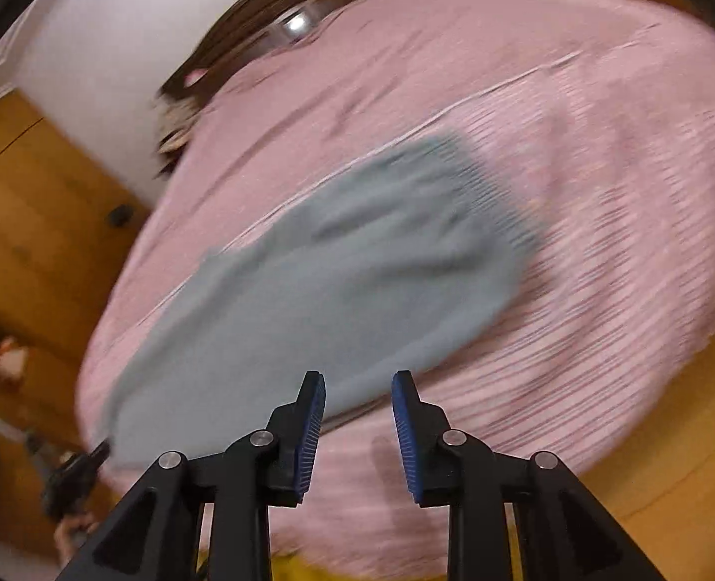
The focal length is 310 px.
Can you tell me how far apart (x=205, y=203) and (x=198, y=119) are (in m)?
1.942

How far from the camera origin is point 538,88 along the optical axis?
20.2cm

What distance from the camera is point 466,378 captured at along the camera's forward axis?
0.500ft

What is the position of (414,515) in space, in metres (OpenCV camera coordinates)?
(0.031, 0.121, 0.132)

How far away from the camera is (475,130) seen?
22.2 centimetres

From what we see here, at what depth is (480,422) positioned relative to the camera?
0.139m

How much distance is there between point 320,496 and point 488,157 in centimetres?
26.5

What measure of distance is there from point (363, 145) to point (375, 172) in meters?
0.078

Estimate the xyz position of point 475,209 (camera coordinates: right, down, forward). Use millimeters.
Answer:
(78, -54, 189)

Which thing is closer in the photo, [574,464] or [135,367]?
[574,464]

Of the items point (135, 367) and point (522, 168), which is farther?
point (135, 367)

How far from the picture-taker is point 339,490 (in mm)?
160

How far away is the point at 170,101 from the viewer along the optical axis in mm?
1866

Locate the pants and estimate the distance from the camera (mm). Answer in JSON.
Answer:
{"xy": [320, 286], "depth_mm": 228}

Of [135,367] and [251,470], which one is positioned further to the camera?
[135,367]

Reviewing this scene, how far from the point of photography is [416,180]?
0.746 ft

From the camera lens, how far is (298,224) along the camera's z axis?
27.0 centimetres

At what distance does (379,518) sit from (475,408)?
0.084 meters
